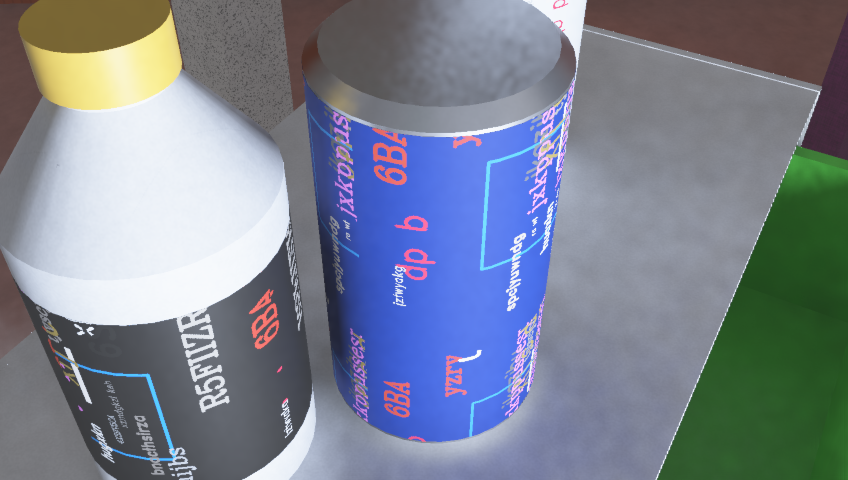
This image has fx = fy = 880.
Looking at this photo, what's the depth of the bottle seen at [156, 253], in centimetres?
approx. 18.6 cm
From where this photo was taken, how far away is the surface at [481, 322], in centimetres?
approx. 23.3 cm
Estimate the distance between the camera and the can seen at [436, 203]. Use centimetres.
approx. 20.2 cm
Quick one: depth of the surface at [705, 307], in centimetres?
approx. 31.3 cm
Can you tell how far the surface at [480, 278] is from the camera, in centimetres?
approx. 22.1 cm
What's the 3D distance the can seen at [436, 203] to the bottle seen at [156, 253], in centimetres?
approx. 6.2 cm
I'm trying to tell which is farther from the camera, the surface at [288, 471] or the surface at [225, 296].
the surface at [288, 471]
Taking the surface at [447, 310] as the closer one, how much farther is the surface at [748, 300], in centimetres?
approx. 25.5 cm
